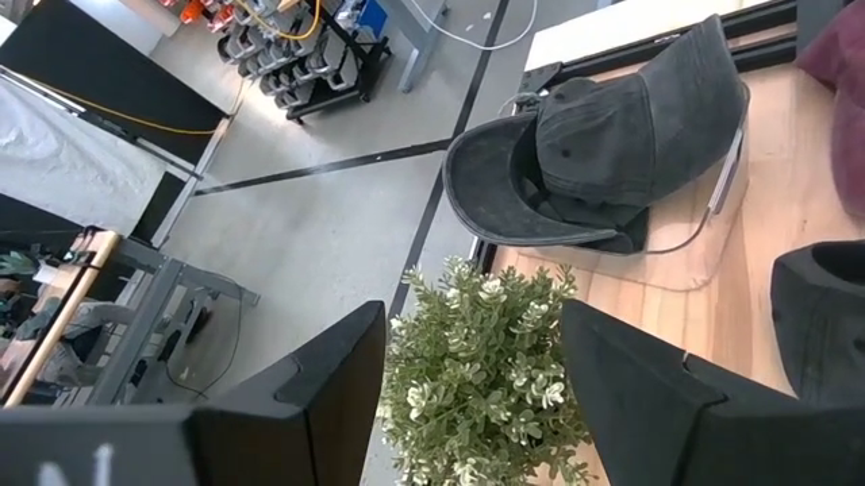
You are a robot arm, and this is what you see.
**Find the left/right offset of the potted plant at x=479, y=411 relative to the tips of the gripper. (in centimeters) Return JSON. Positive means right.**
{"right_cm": 1.6}

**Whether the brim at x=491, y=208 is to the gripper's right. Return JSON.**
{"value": true}

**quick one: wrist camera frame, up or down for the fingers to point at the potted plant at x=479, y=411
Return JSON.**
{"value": "down"}

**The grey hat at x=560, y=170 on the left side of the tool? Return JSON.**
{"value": false}

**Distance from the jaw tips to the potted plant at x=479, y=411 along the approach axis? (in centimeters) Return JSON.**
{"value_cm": 12.5}

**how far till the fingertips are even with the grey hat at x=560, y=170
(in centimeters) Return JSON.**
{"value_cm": 36.1}

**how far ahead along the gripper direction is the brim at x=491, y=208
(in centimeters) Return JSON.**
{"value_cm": 34.5}

